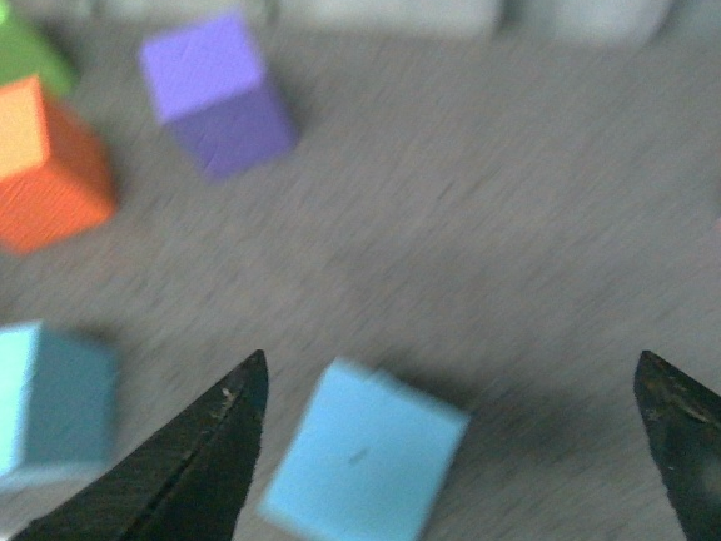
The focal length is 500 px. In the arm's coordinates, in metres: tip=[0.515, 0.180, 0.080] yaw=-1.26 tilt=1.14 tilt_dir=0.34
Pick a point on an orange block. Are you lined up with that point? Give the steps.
Orange block: at (56, 190)
Where the gripper would land, going straight down: (433, 504)
Gap right in the picture ≈ -0.218 m
Gap up in the picture ≈ 0.157 m
Picture right, in the arm's axes = (cos(yaw), sin(yaw)) = (cos(-1.26), sin(-1.26)) = (0.306, -0.952)
Picture up, in the arm's axes = (-sin(yaw), cos(yaw)) = (0.952, 0.306)
Move = gap right · picture right + gap up · picture up = -0.218 · (0.306, -0.952) + 0.157 · (0.952, 0.306) = (0.083, 0.256) m
Target = tip + move = (0.515, 0.180) + (0.083, 0.256) = (0.598, 0.436) m
Length of the move = √(0.083² + 0.256²) = 0.269 m
Lined up (within 0.02 m)? 0.269 ≥ 0.02, so no
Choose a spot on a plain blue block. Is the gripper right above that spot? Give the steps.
Plain blue block: at (371, 416)
Where the gripper would land, going straight down: (433, 504)
Gap right in the picture ≈ -0.025 m
Gap up in the picture ≈ 0.024 m
Picture right, in the arm's axes = (cos(yaw), sin(yaw)) = (cos(-1.26), sin(-1.26)) = (0.306, -0.952)
Picture up, in the arm's axes = (-sin(yaw), cos(yaw)) = (0.952, 0.306)
Move = gap right · picture right + gap up · picture up = -0.025 · (0.306, -0.952) + 0.024 · (0.952, 0.306) = (0.015, 0.031) m
Target = tip + move = (0.515, 0.180) + (0.015, 0.031) = (0.530, 0.211) m
Length of the move = √(0.015² + 0.031²) = 0.034 m
Lined up (within 0.02 m)? 0.034 ≥ 0.02, so no
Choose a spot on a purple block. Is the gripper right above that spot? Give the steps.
Purple block: at (215, 95)
Where the gripper would land, going straight down: (433, 504)
Gap right in the picture ≈ -0.116 m
Gap up in the picture ≈ 0.191 m
Picture right, in the arm's axes = (cos(yaw), sin(yaw)) = (cos(-1.26), sin(-1.26)) = (0.306, -0.952)
Picture up, in the arm's axes = (-sin(yaw), cos(yaw)) = (0.952, 0.306)
Move = gap right · picture right + gap up · picture up = -0.116 · (0.306, -0.952) + 0.191 · (0.952, 0.306) = (0.146, 0.169) m
Target = tip + move = (0.515, 0.180) + (0.146, 0.169) = (0.661, 0.349) m
Length of the move = √(0.146² + 0.169²) = 0.223 m
Lined up (within 0.02 m)? 0.223 ≥ 0.02, so no
